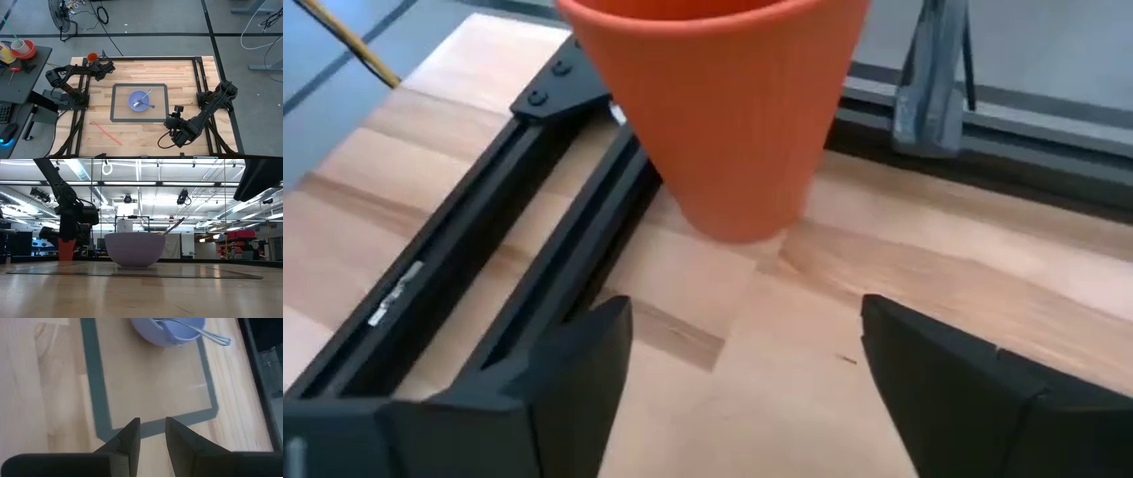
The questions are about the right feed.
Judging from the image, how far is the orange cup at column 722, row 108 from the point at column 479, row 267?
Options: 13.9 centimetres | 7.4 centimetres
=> 13.9 centimetres
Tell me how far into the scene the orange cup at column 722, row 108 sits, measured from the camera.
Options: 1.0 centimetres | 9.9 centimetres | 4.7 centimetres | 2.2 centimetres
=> 9.9 centimetres
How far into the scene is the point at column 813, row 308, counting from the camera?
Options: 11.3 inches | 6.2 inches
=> 6.2 inches
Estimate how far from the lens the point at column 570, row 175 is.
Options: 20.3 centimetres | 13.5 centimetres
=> 20.3 centimetres
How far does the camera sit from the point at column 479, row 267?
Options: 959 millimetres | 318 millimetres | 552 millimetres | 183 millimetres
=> 183 millimetres
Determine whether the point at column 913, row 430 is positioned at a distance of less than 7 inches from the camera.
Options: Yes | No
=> Yes
